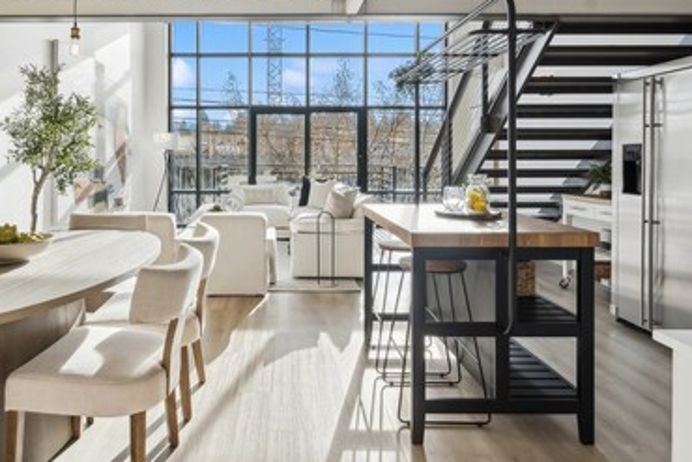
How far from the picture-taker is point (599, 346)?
4.09m

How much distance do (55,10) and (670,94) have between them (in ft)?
14.9

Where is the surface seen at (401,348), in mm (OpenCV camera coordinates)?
(336, 760, 3867)

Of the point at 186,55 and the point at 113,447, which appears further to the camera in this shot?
the point at 186,55

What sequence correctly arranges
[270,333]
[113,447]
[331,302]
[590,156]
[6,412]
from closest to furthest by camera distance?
[6,412] → [113,447] → [270,333] → [331,302] → [590,156]

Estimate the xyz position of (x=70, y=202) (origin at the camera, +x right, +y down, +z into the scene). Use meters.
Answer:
(-3.27, -0.33, 6.18)

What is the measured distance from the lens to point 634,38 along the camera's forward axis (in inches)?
206

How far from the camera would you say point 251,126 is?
934 centimetres

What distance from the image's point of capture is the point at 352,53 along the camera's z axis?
30.6 ft

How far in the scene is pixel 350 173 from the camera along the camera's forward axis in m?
9.44

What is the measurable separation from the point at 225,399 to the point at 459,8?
3.24 m

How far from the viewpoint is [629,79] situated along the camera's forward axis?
430cm

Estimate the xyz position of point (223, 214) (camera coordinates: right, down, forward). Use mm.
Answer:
(-1141, -161, 4992)

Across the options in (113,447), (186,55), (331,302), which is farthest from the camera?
(186,55)

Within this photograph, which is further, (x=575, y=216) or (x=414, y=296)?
(x=575, y=216)

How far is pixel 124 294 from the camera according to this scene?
3.03m

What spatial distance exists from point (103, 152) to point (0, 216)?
8.93 ft

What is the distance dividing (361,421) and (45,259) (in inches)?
65.8

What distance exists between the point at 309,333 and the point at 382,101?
20.1ft

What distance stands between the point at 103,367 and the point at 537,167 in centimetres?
523

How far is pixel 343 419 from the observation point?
2848 millimetres

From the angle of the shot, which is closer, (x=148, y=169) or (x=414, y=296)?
(x=414, y=296)

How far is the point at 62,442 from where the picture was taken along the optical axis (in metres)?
2.42
